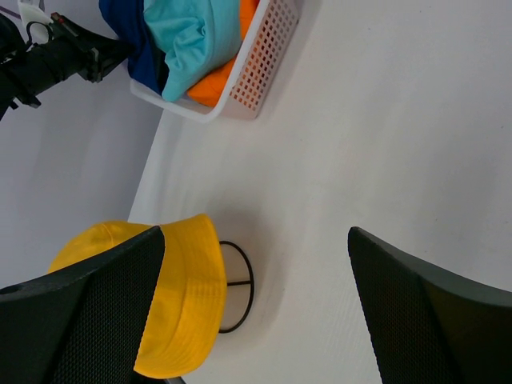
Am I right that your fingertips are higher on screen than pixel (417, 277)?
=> yes
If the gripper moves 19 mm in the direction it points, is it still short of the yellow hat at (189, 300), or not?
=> yes
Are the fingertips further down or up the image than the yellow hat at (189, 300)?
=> up
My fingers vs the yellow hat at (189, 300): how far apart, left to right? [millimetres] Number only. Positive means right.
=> -78
